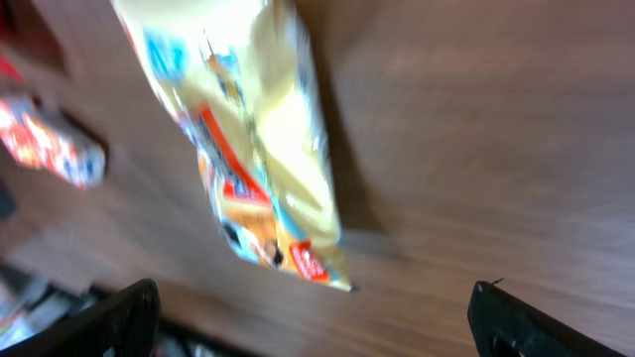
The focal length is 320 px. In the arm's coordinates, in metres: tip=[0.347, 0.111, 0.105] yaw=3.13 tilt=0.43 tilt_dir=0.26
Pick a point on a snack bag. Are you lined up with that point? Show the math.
Snack bag: at (241, 123)
Where the gripper would land: (396, 144)
Gap right in the image ≈ -0.075 m
Gap up in the image ≈ 0.015 m
Image right, in the arm's axes = (cos(yaw), sin(yaw)) = (cos(3.13), sin(3.13)) = (-1.000, 0.012)
Image up, in the arm's axes = (-sin(yaw), cos(yaw)) = (-0.012, -1.000)
Move = gap right * image right + gap up * image up = -0.075 * (-1.000, 0.012) + 0.015 * (-0.012, -1.000) = (0.075, -0.016) m
Goal = tip + move = (0.347, 0.111) + (0.075, -0.016) = (0.422, 0.095) m
Distance to move = sqrt(0.075^2 + (-0.016)^2) = 0.077 m
Lined up (within 0.02 m)? 0.077 >= 0.02, so no
